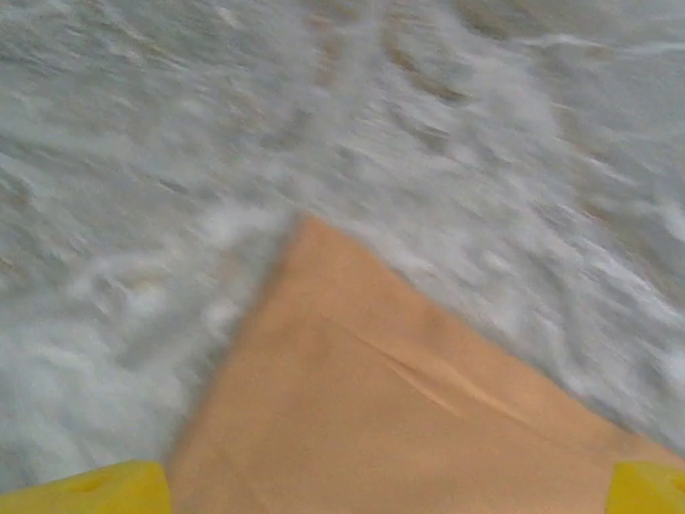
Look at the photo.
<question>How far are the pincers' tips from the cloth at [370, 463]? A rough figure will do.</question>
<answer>Something like 11 cm.</answer>
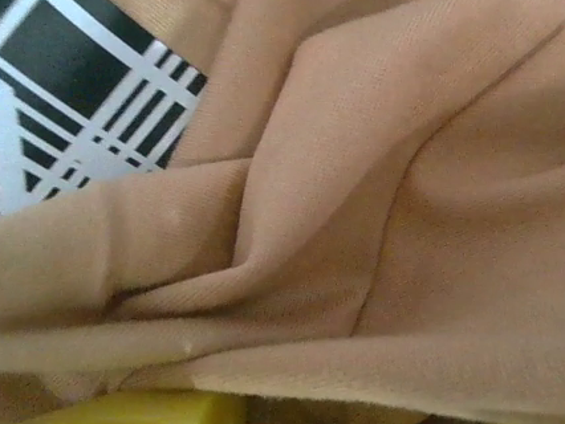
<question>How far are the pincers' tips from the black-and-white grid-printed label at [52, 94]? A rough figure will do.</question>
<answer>Something like 7 cm.</answer>
